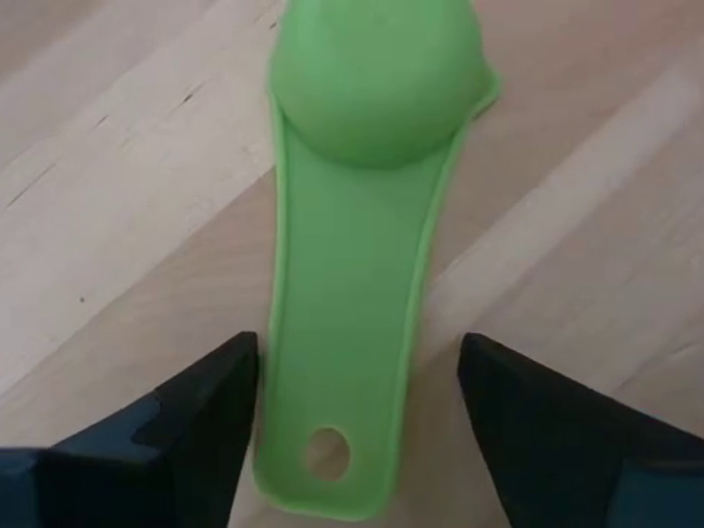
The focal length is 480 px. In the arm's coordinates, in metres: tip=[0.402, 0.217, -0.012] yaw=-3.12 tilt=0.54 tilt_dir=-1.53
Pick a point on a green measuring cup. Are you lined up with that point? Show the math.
Green measuring cup: pixel (386, 81)
Where the gripper would land: (357, 351)
Gap right in the picture ≈ 0.006 m
Gap up in the picture ≈ 0.056 m
Picture right, in the arm's axes = (cos(yaw), sin(yaw)) = (cos(-3.12), sin(-3.12)) = (-1.000, -0.022)
Picture up, in the arm's axes = (-sin(yaw), cos(yaw)) = (0.022, -1.000)
Move = gap right × picture right + gap up × picture up = 0.006 × (-1.000, -0.022) + 0.056 × (0.022, -1.000) = (-0.005, -0.056) m
Goal = tip + move = (0.402, 0.217) + (-0.005, -0.056) = (0.397, 0.161) m
Distance to move = √((-0.005)² + (-0.056)²) = 0.056 m
Lined up (within 0.02 m)? 0.056 ≥ 0.02, so no
